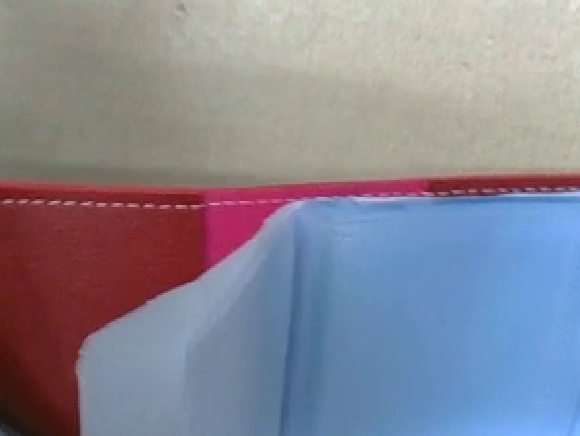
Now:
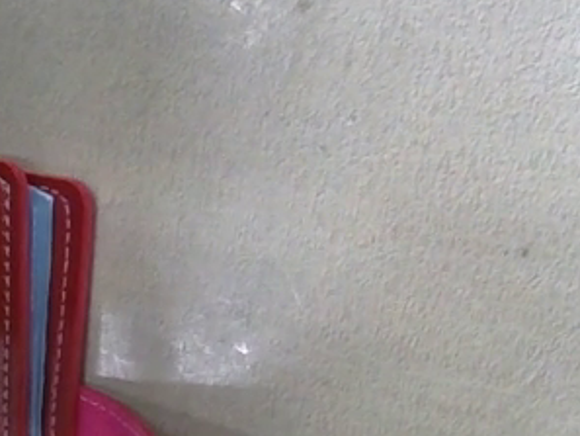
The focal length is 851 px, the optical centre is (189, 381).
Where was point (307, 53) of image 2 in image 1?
out of view
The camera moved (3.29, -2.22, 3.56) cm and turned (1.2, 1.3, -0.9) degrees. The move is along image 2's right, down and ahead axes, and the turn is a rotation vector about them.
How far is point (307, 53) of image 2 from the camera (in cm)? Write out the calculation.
In image 1: out of view, so can't triangulate
Depth by eye: about 14.6 cm
